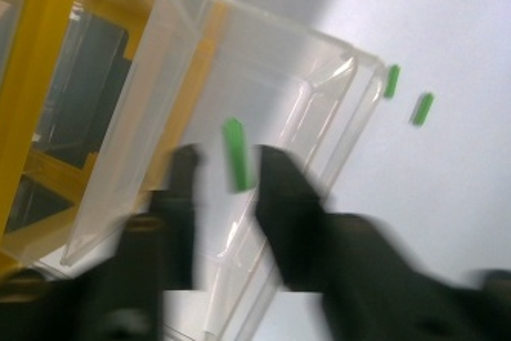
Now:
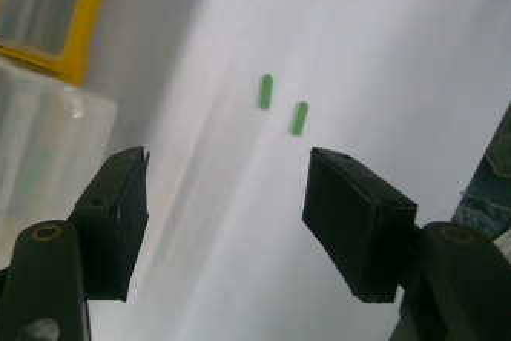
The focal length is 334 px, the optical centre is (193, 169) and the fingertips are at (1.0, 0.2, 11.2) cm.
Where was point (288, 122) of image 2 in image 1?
[410, 112]
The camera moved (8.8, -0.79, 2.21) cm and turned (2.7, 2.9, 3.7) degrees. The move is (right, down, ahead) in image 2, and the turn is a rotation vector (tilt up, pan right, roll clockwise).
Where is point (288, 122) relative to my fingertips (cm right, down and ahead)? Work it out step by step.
In image 1: (410, 112)
Lens distortion: small
Corrected for the turn = (410, 112) rotated by (-2.7, -2.9, -3.7) degrees = (382, 117)
Shift in x = 382 − 288 = 94 px
Pixels from centre = 382 − 193 = 189 px
Depth = (focal length × move right − pixels from centre × move ahead) / shift = (334 × 8.8 − 189 × 2.21) / 94 = (2939.2 − 417.69) / 94 = 2521.51 / 94 = 26.8 cm
Right of the camera = (x − centre x) × depth / focal length = (288 − 193) × 26.8 / 334 = 7.6 cm
Down from the camera = (y − centre y) × depth / focal length = (122 − 169) × 26.8 / 334 = -3.8 cm
Offset = (right, down, depth) − fingertips = (7.6, -3.8, 26.8) − (1.0, 0.2, 11.2) = (6.6, -4.0, 15.6) cm
Would closing now pinch that exact spot? no
